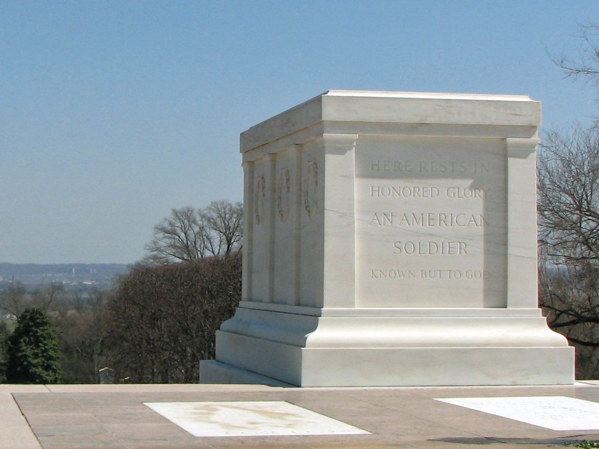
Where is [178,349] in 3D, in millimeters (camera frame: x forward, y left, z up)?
(45599, 4820, -4945)

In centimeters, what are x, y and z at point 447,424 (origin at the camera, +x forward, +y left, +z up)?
(801, -102, -138)

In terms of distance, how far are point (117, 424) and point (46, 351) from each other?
6383cm

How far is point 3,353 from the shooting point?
77.9 metres

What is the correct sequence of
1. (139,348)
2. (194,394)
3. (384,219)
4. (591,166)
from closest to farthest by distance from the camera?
(194,394) → (384,219) → (591,166) → (139,348)

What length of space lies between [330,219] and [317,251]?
1.20ft

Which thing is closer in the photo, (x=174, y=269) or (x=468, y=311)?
(x=468, y=311)

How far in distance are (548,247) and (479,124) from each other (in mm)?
15654

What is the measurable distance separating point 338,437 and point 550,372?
4.58 m

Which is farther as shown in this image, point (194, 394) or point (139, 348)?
point (139, 348)

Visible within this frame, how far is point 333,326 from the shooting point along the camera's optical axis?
10983 mm

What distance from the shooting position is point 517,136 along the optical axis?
11526 mm

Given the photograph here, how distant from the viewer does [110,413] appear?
8.19 m

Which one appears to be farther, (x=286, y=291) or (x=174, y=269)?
(x=174, y=269)

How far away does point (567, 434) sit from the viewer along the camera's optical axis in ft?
25.0

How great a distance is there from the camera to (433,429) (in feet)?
25.2

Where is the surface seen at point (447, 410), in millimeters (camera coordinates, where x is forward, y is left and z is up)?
(8889, -1133, -1425)

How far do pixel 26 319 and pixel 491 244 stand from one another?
61701 millimetres

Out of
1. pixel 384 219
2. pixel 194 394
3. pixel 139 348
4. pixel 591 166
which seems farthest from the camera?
pixel 139 348

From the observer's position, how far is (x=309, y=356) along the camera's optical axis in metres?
10.7

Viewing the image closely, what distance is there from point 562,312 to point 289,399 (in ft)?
63.1

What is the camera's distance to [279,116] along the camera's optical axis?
41.0 feet

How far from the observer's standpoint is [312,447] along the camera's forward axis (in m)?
6.78
